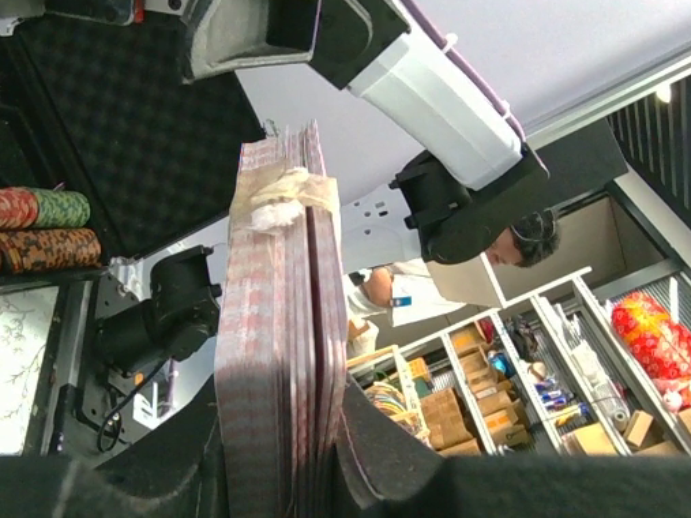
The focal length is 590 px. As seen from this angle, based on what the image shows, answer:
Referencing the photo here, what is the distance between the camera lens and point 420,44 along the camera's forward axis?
15.06 inches

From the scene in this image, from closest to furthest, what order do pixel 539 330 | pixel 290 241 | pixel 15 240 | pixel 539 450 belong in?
pixel 290 241 → pixel 15 240 → pixel 539 450 → pixel 539 330

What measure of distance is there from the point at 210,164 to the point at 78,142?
6.09 inches

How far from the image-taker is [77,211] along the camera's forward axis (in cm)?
58.0

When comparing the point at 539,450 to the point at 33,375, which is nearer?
the point at 33,375

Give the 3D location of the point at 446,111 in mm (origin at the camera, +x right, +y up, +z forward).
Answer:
(71, 105, 430)

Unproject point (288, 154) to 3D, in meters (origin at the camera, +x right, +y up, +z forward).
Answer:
(-0.014, 0.024, 0.139)

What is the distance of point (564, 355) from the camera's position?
4033 millimetres

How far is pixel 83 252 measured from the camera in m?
0.567

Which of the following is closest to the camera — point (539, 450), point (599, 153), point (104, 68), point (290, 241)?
point (290, 241)

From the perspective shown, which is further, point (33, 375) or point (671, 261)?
point (671, 261)

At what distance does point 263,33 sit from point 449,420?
4.080 metres

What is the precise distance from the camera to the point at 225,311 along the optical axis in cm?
9.2

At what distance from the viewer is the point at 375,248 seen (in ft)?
1.727

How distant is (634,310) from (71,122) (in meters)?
4.072

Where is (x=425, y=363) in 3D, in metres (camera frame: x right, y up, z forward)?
(0.575, -0.760, 4.297)

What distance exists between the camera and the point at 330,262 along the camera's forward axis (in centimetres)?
10.2

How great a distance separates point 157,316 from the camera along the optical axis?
0.541 metres

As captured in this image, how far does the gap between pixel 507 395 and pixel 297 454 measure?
4.260m

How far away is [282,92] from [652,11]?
1.676ft

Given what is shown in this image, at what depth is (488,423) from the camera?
13.239 ft

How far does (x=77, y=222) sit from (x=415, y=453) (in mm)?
582

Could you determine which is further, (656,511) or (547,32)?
(547,32)
